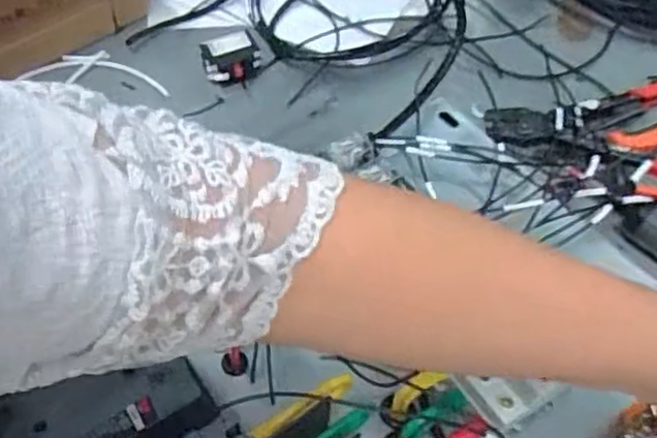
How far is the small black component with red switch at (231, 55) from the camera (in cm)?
61.3
